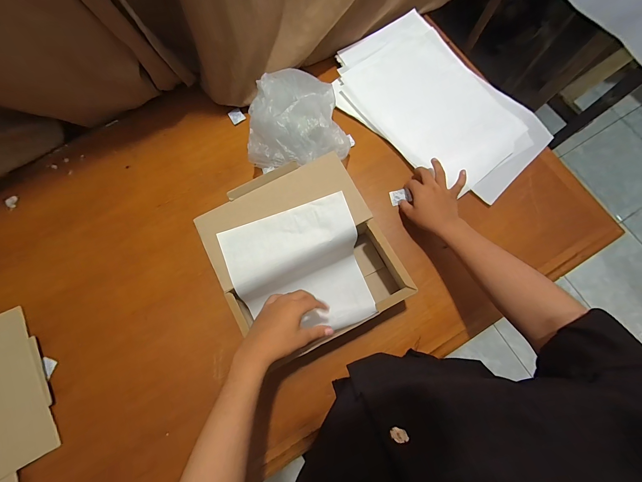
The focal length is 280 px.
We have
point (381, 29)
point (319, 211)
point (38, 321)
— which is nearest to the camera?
point (319, 211)

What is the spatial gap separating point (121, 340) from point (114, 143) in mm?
413

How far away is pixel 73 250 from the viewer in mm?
553

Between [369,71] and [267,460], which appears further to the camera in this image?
[369,71]

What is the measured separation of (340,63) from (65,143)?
62.6 centimetres

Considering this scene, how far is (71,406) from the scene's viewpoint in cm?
50.5

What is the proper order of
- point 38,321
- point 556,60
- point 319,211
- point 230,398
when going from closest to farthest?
point 230,398 → point 319,211 → point 38,321 → point 556,60

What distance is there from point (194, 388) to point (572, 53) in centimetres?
154.4

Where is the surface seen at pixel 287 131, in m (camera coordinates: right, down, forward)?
(-0.058, -0.187, 0.486)

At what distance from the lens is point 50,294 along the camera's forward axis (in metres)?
0.540

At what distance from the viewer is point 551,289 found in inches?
13.58

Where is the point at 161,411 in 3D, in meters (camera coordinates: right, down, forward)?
(-0.283, 0.303, 0.502)

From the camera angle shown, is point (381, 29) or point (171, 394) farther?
point (381, 29)

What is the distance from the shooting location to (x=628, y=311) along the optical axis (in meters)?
1.202

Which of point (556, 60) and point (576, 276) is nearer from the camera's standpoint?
point (556, 60)

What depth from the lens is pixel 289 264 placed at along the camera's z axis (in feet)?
1.512

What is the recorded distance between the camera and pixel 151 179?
0.596 m

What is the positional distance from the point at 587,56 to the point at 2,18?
1.505 m

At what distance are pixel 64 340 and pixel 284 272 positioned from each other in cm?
44.4

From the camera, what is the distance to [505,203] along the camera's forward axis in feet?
1.840

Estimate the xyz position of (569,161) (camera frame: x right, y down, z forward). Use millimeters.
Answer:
(1262, -402, 1435)

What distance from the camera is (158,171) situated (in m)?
0.601

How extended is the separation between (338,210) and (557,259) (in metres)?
0.427
